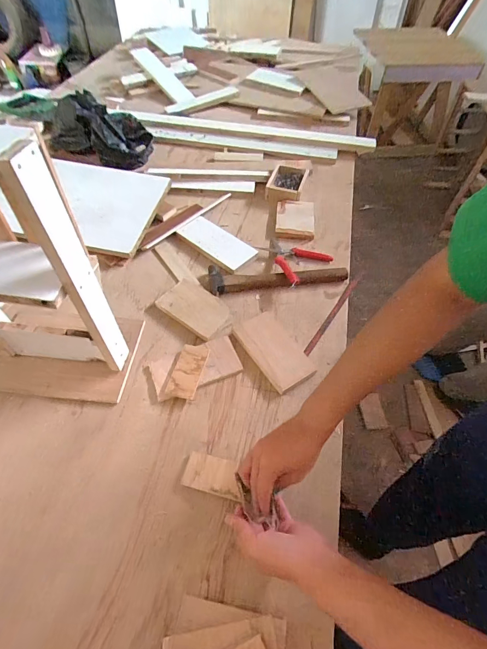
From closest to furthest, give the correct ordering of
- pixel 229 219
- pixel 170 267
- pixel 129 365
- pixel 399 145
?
pixel 129 365 < pixel 170 267 < pixel 229 219 < pixel 399 145

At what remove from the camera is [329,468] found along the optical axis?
479 mm

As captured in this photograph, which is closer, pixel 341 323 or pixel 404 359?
pixel 404 359

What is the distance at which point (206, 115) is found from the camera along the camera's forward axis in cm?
122.2

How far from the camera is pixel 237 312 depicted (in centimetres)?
68.1

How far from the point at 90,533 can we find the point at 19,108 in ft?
4.553

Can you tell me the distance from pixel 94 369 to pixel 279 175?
2.361 feet

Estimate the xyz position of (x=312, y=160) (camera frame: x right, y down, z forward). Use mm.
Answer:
(214, -512, 1053)

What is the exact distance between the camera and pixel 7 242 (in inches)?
19.35

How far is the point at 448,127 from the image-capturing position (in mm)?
2251

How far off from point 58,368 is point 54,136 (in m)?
0.900

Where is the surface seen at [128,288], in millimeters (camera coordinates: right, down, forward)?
(-249, -78, 733)

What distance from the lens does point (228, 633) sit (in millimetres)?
398

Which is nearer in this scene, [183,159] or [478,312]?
[478,312]

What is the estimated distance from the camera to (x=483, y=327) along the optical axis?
1.276 feet

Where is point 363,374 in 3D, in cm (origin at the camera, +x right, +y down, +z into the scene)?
(15.5, 6.4, 43.7)

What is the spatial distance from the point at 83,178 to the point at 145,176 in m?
0.158

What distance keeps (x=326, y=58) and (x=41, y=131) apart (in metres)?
1.256

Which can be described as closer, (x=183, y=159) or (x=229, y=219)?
(x=229, y=219)

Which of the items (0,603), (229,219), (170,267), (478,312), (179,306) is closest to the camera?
(478,312)

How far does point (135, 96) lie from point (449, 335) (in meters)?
1.446

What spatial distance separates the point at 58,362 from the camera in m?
0.610

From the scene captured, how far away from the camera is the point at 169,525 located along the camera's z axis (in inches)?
19.02
